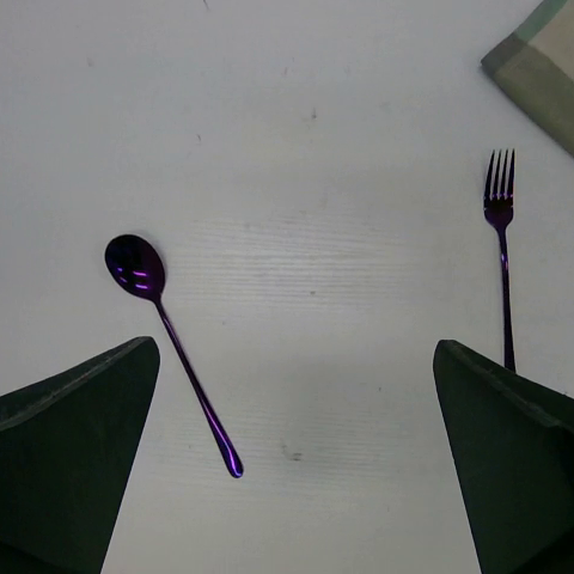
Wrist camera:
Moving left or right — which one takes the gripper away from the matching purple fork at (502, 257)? Left
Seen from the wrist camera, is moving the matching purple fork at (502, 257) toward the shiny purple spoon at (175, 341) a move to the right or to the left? Left
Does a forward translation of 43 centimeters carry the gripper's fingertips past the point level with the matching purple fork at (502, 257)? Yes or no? Yes
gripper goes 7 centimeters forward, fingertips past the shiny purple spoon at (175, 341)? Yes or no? No
